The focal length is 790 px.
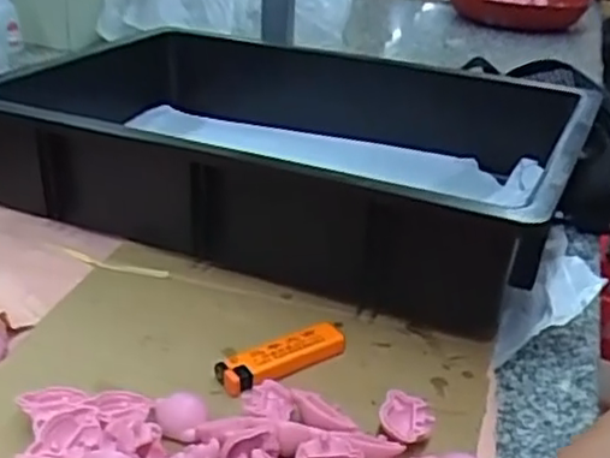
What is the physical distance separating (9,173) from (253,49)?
28.7cm

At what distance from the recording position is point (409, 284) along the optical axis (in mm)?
497

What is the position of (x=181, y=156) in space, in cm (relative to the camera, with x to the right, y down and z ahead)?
(-8.0, -4.6, 51.0)

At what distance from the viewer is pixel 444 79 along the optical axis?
747 millimetres

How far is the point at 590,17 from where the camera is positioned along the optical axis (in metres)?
1.59

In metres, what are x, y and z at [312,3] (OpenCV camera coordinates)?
(0.011, -0.331, 1.176)

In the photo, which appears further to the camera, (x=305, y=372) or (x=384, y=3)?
(x=384, y=3)

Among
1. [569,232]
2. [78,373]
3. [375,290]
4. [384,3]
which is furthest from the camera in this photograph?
[384,3]

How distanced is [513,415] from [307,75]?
42.6 cm

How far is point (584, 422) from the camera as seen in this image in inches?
18.06

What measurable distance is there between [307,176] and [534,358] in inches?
7.60

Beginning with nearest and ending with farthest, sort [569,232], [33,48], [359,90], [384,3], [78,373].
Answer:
[78,373] → [569,232] → [359,90] → [33,48] → [384,3]

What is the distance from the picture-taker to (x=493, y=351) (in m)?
0.51

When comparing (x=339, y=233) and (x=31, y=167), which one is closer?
(x=339, y=233)

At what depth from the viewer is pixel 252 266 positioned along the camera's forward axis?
0.53 meters

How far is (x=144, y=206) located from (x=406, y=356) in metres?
0.21

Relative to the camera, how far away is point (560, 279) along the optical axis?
54.1 cm

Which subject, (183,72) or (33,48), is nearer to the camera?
(183,72)

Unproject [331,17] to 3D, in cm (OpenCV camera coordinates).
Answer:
(4.2, -33.2, 125.7)

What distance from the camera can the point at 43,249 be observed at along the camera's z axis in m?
0.57

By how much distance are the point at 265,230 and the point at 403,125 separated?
326 millimetres

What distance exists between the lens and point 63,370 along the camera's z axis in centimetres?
44.6

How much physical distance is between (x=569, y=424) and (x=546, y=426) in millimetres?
14
